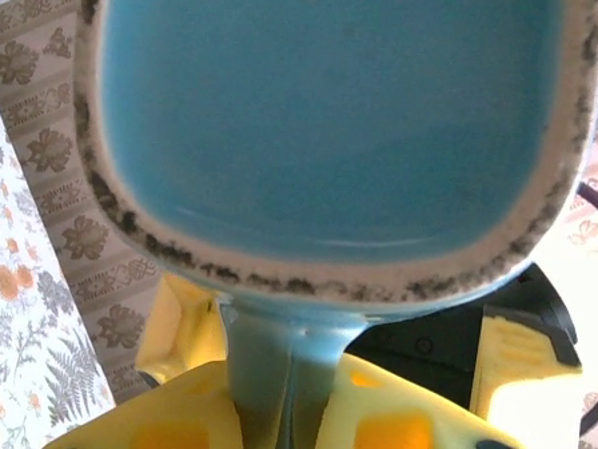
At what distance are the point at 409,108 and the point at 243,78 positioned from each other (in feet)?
0.067

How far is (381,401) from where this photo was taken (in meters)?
0.076

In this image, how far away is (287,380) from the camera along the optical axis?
7.5cm

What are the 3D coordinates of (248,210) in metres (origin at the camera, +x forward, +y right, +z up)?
(0.064, -0.006, 0.002)

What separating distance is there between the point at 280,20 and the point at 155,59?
1.7 centimetres

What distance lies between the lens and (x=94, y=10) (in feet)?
0.198

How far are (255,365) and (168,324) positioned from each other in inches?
3.20

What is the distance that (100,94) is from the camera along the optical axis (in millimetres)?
61

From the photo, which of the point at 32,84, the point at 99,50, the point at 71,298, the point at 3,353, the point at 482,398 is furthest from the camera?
the point at 32,84

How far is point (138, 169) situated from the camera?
6.3 centimetres

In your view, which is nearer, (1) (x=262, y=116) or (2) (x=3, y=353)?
(1) (x=262, y=116)

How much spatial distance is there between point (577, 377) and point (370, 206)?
106 mm

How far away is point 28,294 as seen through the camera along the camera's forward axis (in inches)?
23.28

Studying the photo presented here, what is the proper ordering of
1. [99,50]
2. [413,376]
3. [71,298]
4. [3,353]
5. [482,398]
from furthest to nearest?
1. [71,298]
2. [3,353]
3. [413,376]
4. [482,398]
5. [99,50]

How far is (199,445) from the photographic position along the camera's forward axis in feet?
0.230

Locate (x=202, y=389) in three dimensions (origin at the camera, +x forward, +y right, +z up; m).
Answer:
(0.080, -0.015, -0.025)

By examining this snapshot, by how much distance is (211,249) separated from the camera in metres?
0.061

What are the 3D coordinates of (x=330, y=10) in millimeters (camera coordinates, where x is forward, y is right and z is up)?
(62, 4, 26)

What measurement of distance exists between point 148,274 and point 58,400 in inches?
8.81

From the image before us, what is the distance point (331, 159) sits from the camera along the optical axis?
0.063 m

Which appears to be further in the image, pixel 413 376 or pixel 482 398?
pixel 413 376

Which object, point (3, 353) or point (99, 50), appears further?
point (3, 353)

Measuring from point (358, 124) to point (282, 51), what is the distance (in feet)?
0.043
